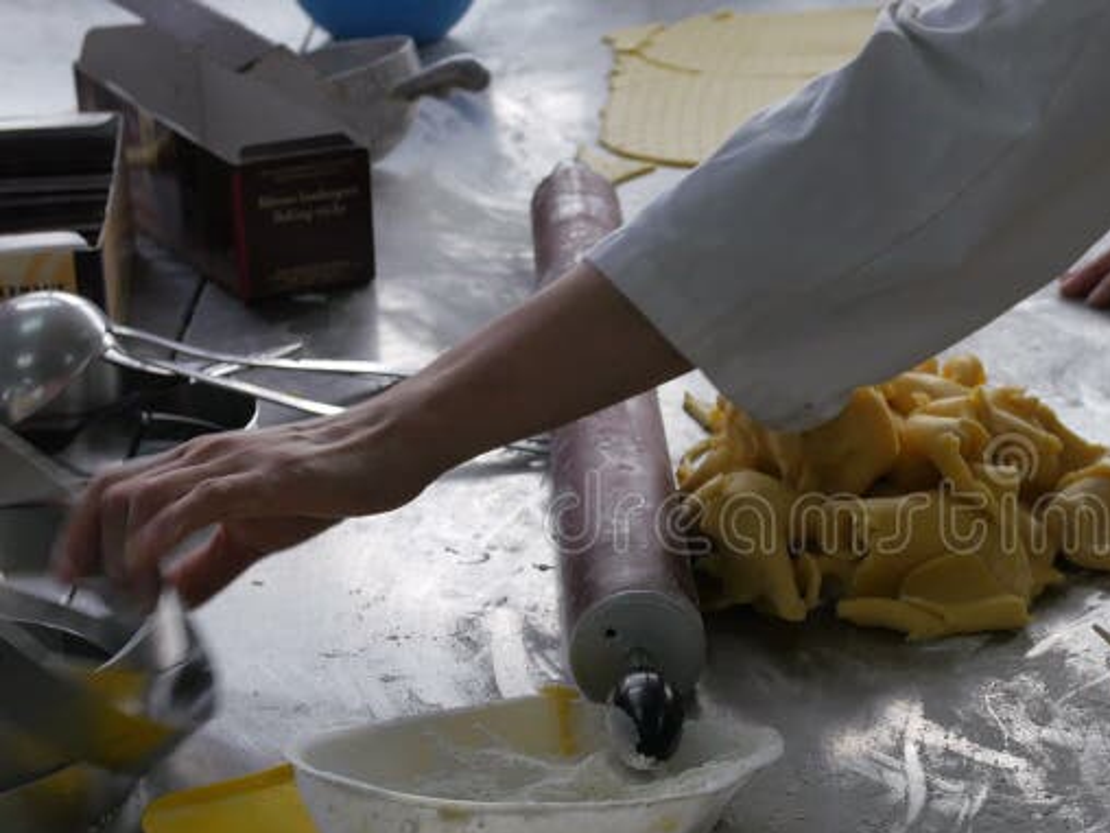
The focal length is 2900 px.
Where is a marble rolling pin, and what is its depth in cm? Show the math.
Pixel: (617, 519)
Edges: (564, 165), (652, 764)
Apparent size = √((652 − 564)² + (764 − 165)²) = 605 px
Actual size ≈ 29.3 cm
Depth = focal length × actual size / apparent size = 2900 × 29.3 / 605 = 140.4 cm
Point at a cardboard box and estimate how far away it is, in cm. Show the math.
Pixel: (232, 165)
Edges: (86, 38), (365, 280)
Apparent size = √((365 − 86)² + (280 − 38)²) = 369 px
Actual size ≈ 24.0 cm
Depth = focal length × actual size / apparent size = 2900 × 24.0 / 369 = 188.6 cm
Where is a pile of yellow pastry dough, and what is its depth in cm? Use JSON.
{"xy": [914, 506], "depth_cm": 148.8}
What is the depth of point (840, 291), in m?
1.361
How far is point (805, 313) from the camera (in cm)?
136.6
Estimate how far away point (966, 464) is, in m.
1.509
